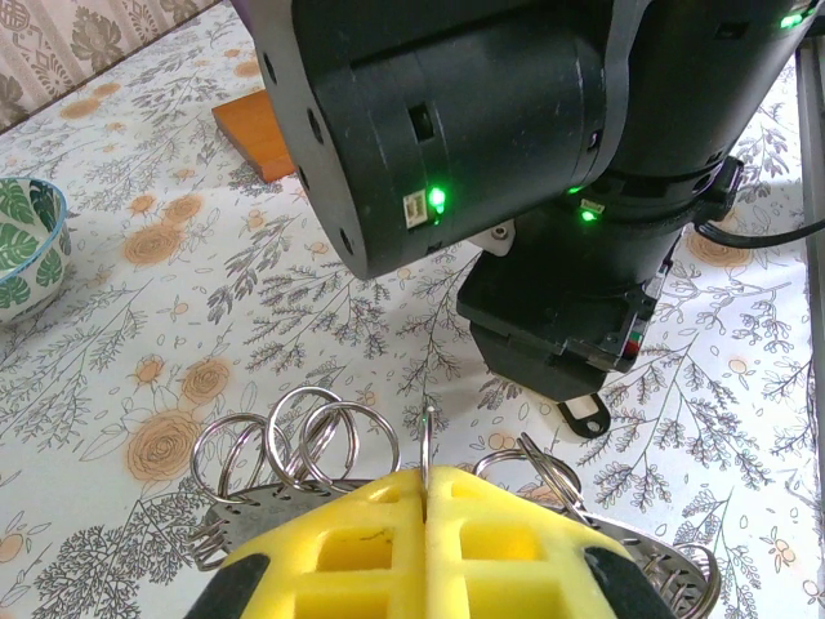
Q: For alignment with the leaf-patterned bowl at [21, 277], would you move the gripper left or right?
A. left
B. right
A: A
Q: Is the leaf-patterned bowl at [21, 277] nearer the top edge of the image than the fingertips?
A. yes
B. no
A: A
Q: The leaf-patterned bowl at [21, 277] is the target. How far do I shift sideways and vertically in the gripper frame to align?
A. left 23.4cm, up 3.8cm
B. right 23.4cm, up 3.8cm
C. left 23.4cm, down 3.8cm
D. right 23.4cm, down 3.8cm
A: C
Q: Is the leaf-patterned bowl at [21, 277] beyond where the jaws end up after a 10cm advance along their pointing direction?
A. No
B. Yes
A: B
